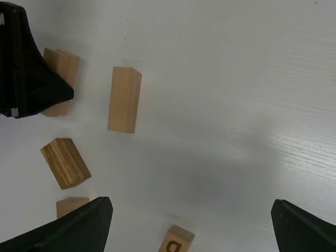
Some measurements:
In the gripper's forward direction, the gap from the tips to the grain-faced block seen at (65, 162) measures 15 cm.
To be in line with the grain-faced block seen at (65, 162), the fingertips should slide 16 cm to the left.
